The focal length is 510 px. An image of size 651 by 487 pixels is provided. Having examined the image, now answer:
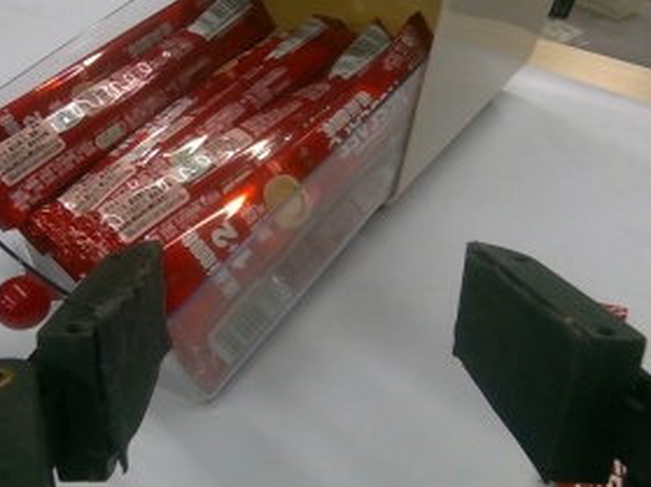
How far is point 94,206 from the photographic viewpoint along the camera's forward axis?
0.157 meters

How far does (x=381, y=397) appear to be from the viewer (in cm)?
17.8

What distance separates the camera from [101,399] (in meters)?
0.065

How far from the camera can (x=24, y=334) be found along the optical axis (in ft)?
0.587

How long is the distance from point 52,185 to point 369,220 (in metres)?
0.134

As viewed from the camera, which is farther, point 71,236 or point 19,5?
point 19,5

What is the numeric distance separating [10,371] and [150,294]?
0.027m

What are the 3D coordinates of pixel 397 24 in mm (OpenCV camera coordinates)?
(28, -87, 205)

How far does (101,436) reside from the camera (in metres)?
0.065

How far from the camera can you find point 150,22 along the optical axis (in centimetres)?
20.3

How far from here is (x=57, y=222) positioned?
153 mm

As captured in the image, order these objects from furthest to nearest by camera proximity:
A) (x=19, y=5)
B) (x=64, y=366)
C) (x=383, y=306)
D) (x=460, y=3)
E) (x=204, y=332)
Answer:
(x=19, y=5) → (x=383, y=306) → (x=460, y=3) → (x=204, y=332) → (x=64, y=366)

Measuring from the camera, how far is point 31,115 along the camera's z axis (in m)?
0.174

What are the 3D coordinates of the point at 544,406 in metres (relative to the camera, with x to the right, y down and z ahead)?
(0.031, 0.024, 0.078)

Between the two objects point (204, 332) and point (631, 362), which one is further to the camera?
point (204, 332)

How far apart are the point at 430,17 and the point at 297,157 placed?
0.088 metres

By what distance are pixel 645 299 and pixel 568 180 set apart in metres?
0.073
